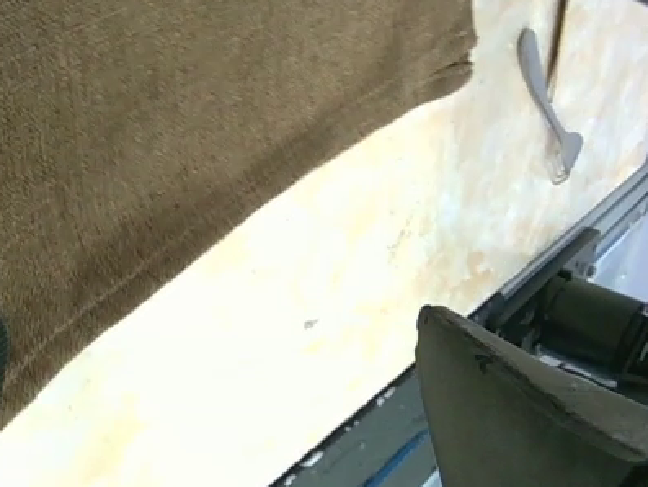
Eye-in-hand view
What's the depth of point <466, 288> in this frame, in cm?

43.3 cm

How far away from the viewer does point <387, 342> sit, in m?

0.365 m

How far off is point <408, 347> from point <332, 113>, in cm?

18.9 cm

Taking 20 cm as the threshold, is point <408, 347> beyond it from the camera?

Yes

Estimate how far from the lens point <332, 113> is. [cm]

23.8 cm

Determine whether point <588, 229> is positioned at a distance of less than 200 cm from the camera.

Yes

